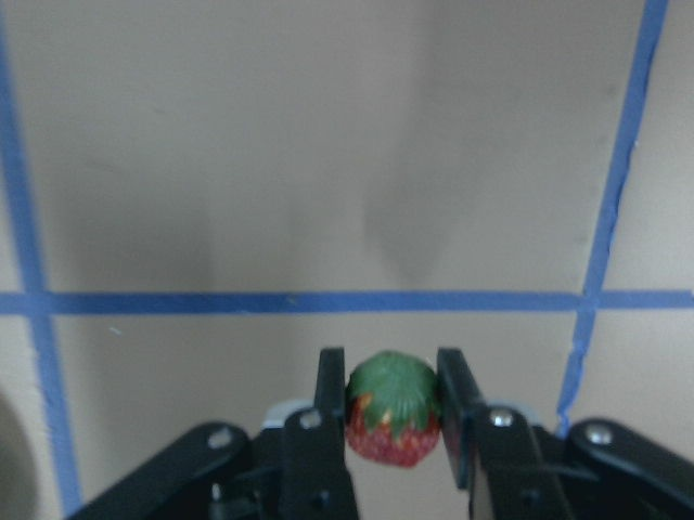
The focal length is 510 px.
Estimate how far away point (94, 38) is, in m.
0.17
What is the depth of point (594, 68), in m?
0.20
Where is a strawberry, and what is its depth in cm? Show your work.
Position in the image: (394, 411)
Opposite edges: (392, 463), (395, 352)
Apparent span = √((395 − 392)² + (463 − 352)²) = 111 px
Actual span ≈ 3.2 cm
Distance = focal length × actual span / apparent span = 510 × 3.2 / 111 = 14.7 cm
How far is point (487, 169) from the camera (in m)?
0.20
